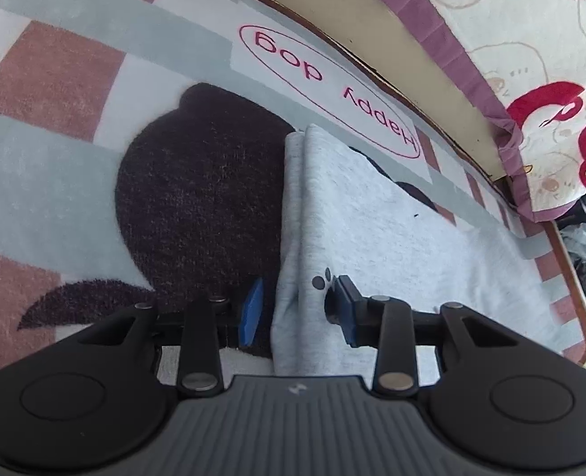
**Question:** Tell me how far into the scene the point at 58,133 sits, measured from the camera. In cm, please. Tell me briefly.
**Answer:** The estimated depth of the point at 58,133 from the camera is 12.2cm.

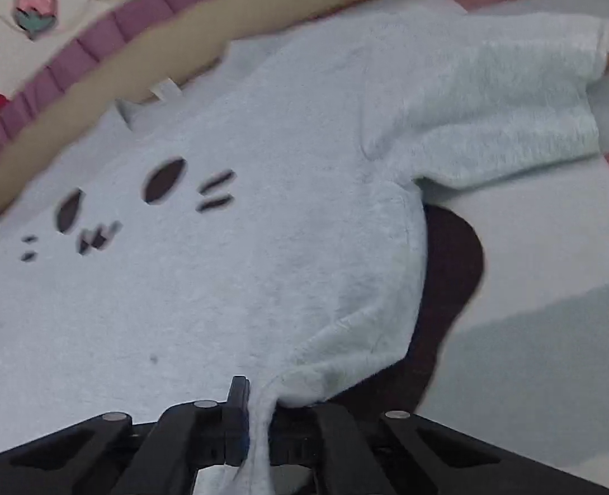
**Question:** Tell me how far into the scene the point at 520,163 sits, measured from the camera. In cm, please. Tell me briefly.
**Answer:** The estimated depth of the point at 520,163 from the camera is 19.1cm.

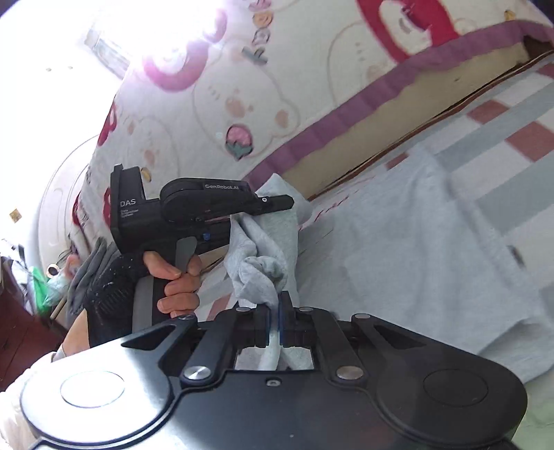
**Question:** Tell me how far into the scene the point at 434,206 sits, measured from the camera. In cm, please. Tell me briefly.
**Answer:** The estimated depth of the point at 434,206 from the camera is 26.2cm.

